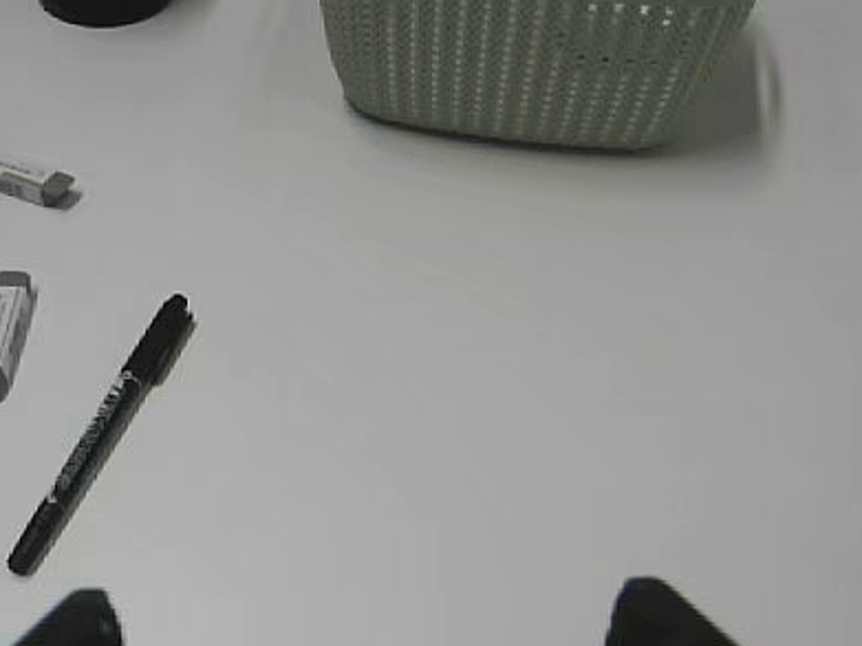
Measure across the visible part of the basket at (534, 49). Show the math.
True span ≈ 17.7 cm
Edge pixels: (331, 55), (722, 55)
Span in the image = 722 - 331 = 391 px
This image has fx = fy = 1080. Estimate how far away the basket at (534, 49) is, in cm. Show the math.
Depth = focal length · true span / span in the image = 1080 · 17.7 / 391 = 48.9 cm
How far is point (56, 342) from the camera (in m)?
0.438
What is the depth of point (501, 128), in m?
0.516
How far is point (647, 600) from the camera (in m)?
0.113
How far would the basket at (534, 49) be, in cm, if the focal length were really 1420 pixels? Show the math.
Depth = focal length · true span / span in the image = 1420 · 17.7 / 391 = 64.3 cm
